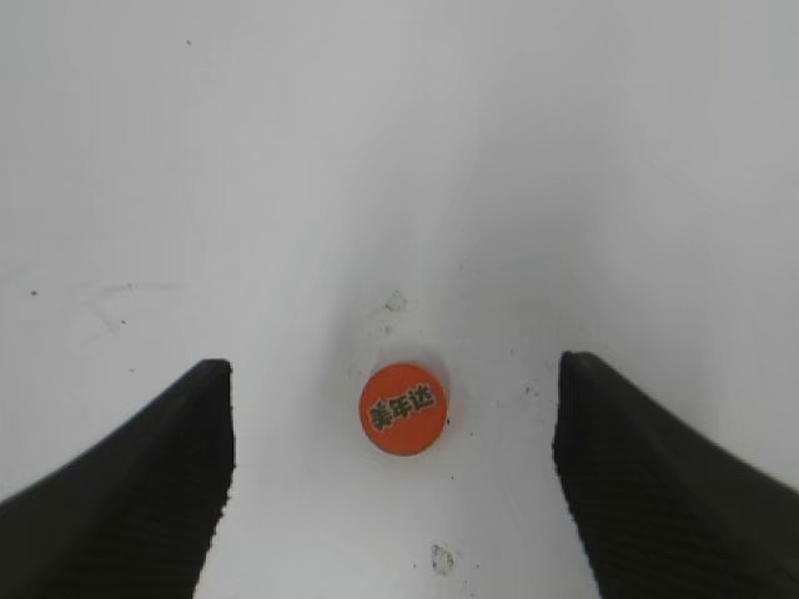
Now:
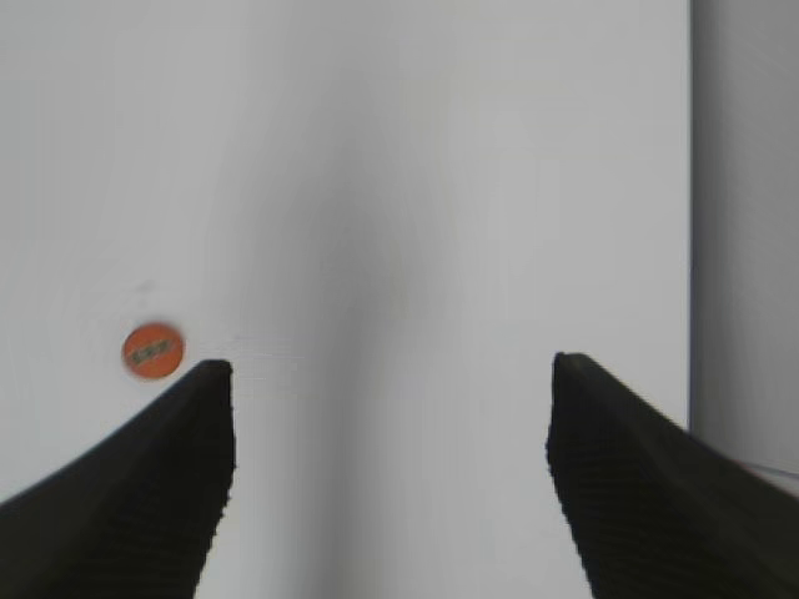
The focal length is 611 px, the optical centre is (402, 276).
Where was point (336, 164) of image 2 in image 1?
[629, 100]
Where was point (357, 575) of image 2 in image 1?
out of view
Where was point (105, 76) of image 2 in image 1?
[306, 23]
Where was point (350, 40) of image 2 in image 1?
out of view
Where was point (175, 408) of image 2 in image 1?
on the gripper
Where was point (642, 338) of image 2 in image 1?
out of view
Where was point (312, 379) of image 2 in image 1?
hidden
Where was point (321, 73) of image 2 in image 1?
out of view
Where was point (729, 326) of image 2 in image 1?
out of view
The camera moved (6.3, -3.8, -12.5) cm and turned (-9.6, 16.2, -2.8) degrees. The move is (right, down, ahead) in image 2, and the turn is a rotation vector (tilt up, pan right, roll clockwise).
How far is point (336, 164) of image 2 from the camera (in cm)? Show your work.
In image 1: (629, 100)
Lens distortion: small
Corrected for the turn = (629, 100) rotated by (9.6, -16.2, 2.8) degrees = (465, 5)
Disparity in y = 5 − 164 = -159 px
Pixels from centre = 5 − 276 = -271 px
Depth = (focal length × move down − pixels from centre × move ahead) / disparity = (611 × (-3.8) − (-271) × (-12.5)) / (-159) = (-2321.8 − 3387.5) / (-159) = -5709.3 / (-159) = 35.9 cm
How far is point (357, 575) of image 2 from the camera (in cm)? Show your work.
In image 1: out of view, so can't triangulate
Depth by eye ≈ 34.3 cm
